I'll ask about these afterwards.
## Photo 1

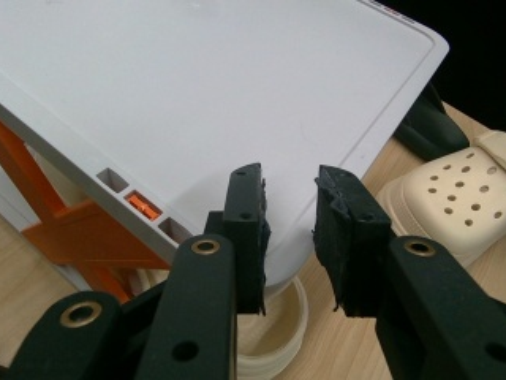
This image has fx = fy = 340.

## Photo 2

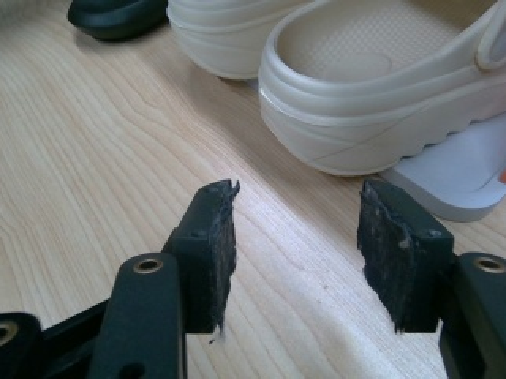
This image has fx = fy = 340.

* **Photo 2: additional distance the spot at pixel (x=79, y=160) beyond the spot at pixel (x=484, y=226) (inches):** 2.6
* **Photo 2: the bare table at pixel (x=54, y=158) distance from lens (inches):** 9.2
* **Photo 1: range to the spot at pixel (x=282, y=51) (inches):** 7.0
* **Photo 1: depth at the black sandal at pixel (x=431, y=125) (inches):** 17.2
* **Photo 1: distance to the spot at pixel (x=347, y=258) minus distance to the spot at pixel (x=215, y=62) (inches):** -3.3
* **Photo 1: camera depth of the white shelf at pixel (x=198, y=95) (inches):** 5.7
